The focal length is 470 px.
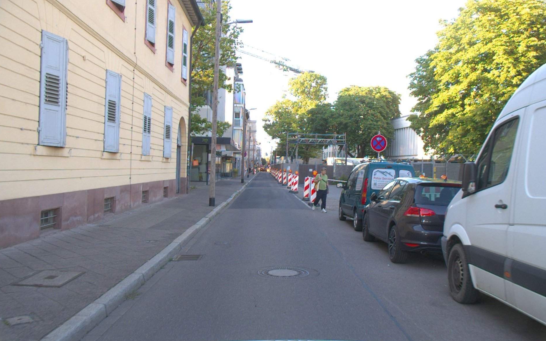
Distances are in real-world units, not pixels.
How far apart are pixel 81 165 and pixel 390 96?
67037mm

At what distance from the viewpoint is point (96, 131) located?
1156 cm

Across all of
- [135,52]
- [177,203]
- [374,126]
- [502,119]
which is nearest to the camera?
[502,119]

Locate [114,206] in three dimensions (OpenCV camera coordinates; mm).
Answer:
(-4436, 947, 13162)

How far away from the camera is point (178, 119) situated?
2229 cm

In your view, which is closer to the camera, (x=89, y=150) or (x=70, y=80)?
(x=70, y=80)

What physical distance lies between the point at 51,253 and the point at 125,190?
256 inches

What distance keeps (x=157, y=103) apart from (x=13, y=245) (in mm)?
10738

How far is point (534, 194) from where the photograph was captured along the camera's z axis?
13.8 feet

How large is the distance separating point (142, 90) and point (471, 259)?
12638 millimetres

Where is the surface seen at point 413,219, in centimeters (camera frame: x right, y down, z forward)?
(230, 77, 766)

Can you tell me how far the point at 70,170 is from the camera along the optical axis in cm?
1005

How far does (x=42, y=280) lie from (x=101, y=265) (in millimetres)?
1038

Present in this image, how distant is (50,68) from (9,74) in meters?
1.34

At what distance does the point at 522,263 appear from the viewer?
432 cm

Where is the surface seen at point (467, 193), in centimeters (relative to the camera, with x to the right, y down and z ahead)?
(240, 27, 578)

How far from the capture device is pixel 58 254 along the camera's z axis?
292 inches

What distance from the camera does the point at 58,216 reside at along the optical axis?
971cm

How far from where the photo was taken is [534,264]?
13.7ft

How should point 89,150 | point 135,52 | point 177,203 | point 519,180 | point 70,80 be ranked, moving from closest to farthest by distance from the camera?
point 519,180
point 70,80
point 89,150
point 135,52
point 177,203

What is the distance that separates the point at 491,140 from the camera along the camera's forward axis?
5.22 metres

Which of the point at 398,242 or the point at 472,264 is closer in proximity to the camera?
the point at 472,264

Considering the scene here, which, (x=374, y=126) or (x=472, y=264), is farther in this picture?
(x=374, y=126)
